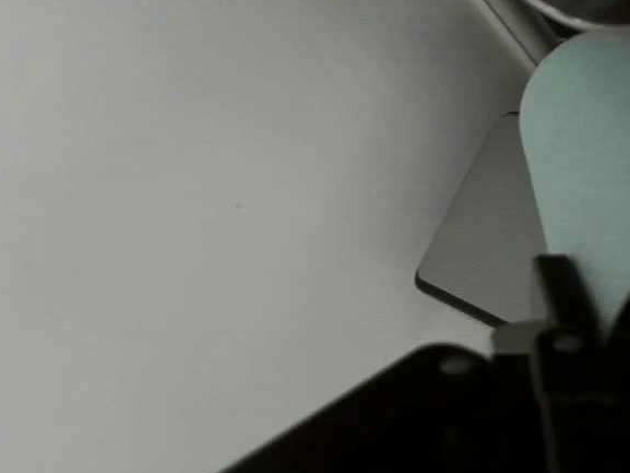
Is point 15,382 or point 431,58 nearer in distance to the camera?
point 15,382

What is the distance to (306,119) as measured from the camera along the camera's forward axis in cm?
70.4

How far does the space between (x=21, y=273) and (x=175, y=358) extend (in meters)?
0.141

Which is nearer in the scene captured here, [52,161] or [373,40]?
[52,161]

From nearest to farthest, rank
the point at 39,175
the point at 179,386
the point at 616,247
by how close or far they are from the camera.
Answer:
1. the point at 616,247
2. the point at 39,175
3. the point at 179,386

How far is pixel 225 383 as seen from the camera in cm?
72.4

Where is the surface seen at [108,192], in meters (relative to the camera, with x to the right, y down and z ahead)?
(-0.157, -0.034, 0.651)

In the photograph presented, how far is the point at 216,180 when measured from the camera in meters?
0.684

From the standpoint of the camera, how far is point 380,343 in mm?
783

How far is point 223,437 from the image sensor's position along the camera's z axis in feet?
2.407

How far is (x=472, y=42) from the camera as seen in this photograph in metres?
0.760

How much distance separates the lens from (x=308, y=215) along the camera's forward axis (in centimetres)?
72.4

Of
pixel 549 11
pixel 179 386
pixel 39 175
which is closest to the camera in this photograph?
pixel 549 11

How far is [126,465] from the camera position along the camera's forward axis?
2.309 ft

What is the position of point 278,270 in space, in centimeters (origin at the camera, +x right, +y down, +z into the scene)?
(-3.0, 3.0, 72.2)

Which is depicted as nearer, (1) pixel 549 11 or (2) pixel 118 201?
(1) pixel 549 11

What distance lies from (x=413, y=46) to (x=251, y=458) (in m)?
0.671

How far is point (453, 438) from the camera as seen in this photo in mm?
117

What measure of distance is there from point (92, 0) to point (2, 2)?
0.195 ft

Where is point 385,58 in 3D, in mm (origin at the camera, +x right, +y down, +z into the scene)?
(65, -163, 725)

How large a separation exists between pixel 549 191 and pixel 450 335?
65.1 centimetres

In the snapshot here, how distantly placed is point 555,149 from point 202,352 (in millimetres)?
556

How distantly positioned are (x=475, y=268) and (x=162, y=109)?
0.290 metres
